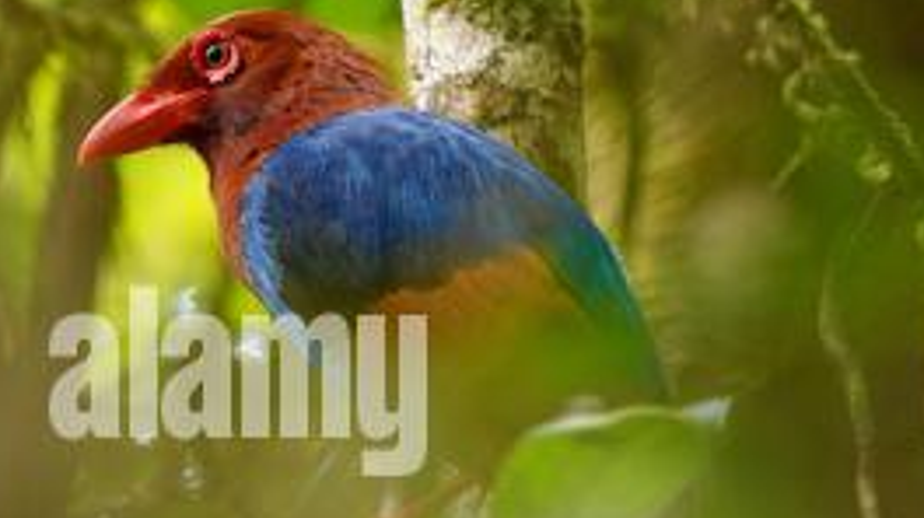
the bird @ (393, 236) depth estimate: 979 mm
